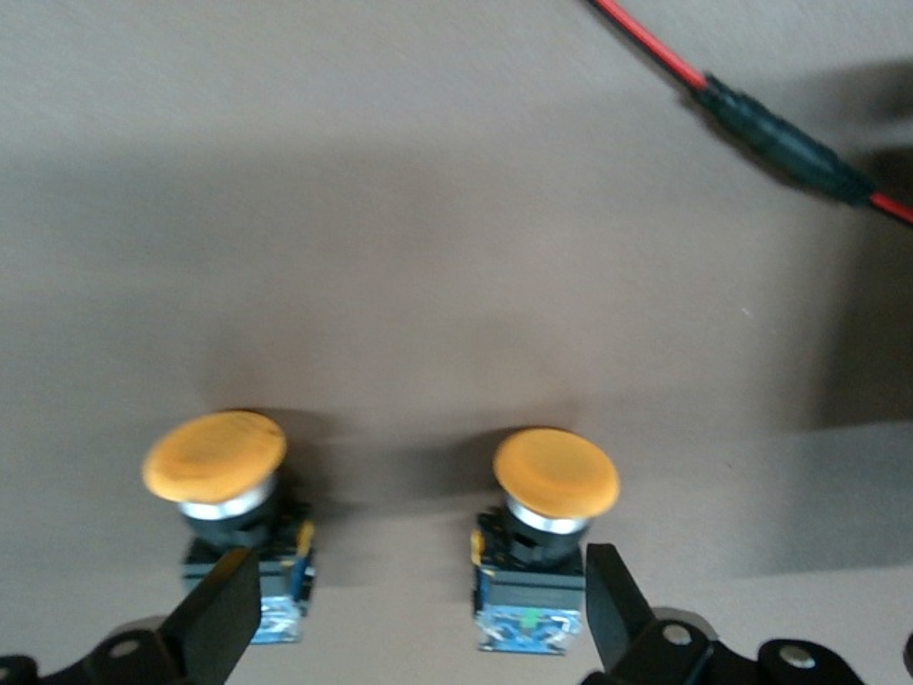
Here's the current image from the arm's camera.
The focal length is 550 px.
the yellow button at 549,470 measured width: 0.039 metres.
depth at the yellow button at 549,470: 0.173 metres.
